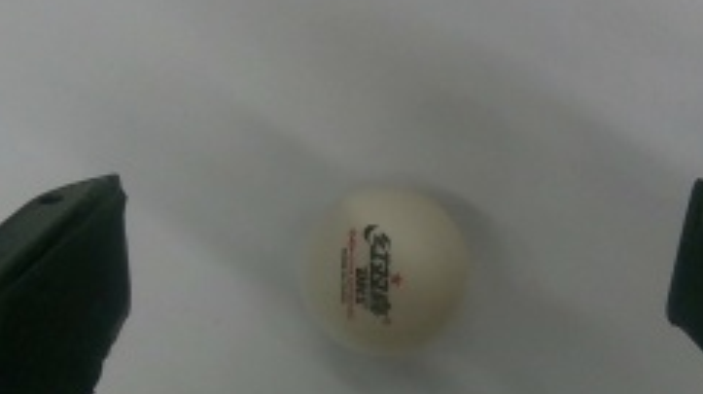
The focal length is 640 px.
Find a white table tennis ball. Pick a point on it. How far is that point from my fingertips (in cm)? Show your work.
Where the fingertips would meet: pixel (384, 211), depth ~ 11.2 cm
White table tennis ball: pixel (389, 255), depth ~ 13.4 cm
Ahead = object depth - fingertip depth = 13.4 - 11.2 = 2.2 cm
Right of the fingertips ~ 0.3 cm
Down from the fingertips ~ 1.1 cm
Total distance = sqrt(ahead**2 + right**2 + down**2) = sqrt(2.2**2 + 0.3**2 + 1.1**2) = 2.5 cm
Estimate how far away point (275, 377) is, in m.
0.167
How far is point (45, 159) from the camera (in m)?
0.182
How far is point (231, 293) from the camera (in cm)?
17.2
